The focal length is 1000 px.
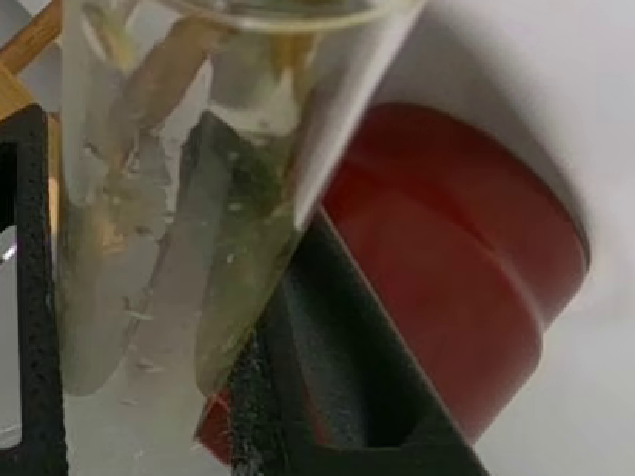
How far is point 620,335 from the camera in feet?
0.949

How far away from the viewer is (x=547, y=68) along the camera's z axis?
21.9 centimetres

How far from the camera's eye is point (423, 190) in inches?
9.50

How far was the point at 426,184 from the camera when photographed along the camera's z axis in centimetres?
24.2

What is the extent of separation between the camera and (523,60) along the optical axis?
0.222 m

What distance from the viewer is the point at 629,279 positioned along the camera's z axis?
10.34 inches

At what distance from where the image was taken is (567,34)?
0.682 ft

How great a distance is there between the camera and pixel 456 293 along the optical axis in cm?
23.6
